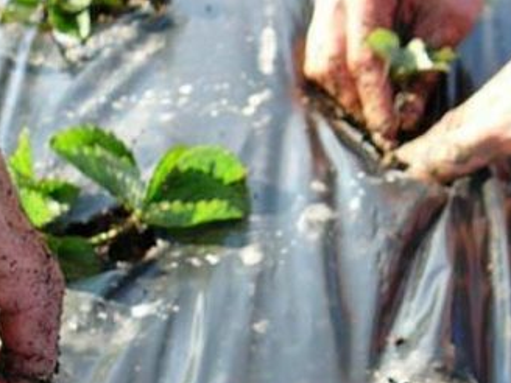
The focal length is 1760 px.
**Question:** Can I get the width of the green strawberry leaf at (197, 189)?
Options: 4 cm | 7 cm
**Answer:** 4 cm

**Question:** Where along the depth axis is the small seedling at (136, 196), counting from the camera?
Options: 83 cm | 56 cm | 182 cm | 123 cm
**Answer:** 83 cm

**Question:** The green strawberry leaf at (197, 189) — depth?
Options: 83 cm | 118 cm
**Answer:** 83 cm

